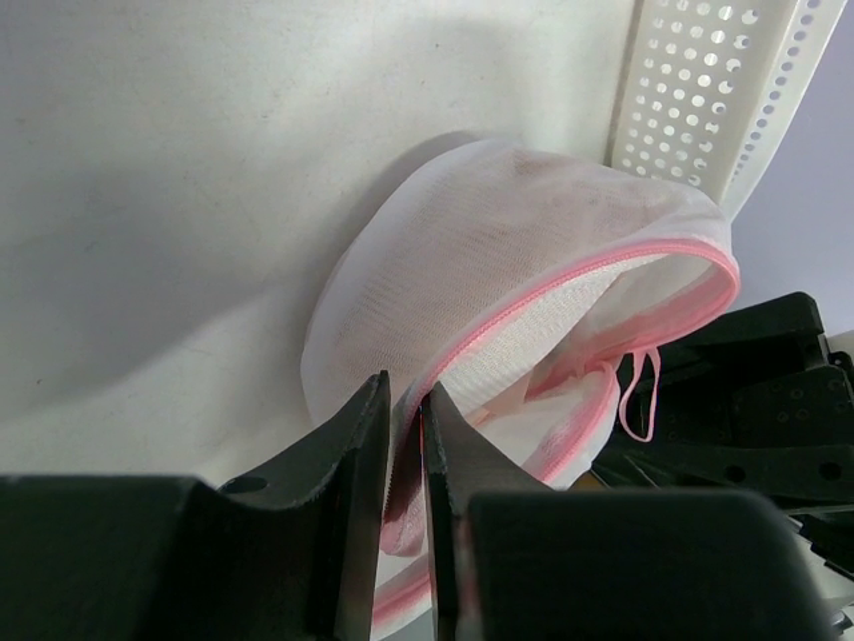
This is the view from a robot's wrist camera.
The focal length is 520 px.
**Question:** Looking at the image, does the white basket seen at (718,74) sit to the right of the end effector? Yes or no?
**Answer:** Yes

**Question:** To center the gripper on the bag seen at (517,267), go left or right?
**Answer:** Right

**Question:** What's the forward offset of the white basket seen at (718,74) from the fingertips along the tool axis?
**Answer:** About 211 mm

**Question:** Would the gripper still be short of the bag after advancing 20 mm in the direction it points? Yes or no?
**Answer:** Yes

